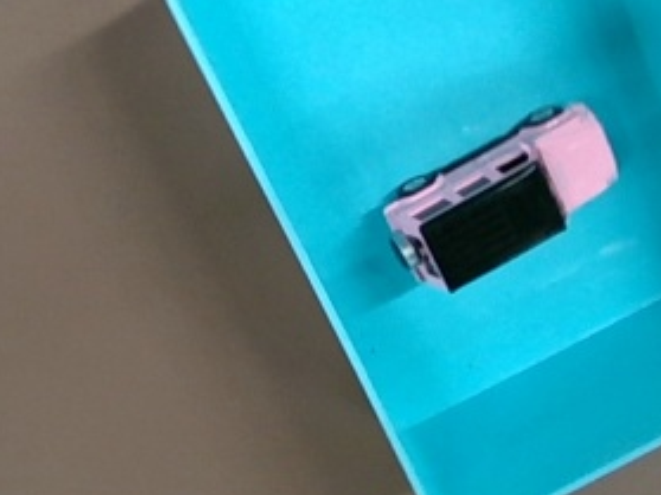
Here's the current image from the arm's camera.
**Question:** Depth reading at the surface at (477, 394)? (in centimeters) Just the number.
**Answer:** 57.8

**Question:** What depth does the camera see the surface at (107, 219) at? (in centimeters) Just the number.
**Answer:** 49.3

**Question:** Based on this photo, what's the distance between the surface at (88, 171) and the surface at (195, 152)? (in centimeters) Just the number.
**Answer:** 5.9

**Question:** Estimate the real-world distance between the surface at (337, 216) and the surface at (107, 219). (in centimeters) Just the number.
**Answer:** 12.9

**Question:** what is distance between the surface at (264, 391) and the surface at (477, 394)
(in centimeters) Just the number.
**Answer:** 13.0

**Question:** Tell me the distance from the viewpoint to the surface at (264, 391). (in centimeters) Just the number.
**Answer:** 54.6

**Question:** depth of the surface at (88, 171)
(in centimeters) Just the number.
**Answer:** 48.3

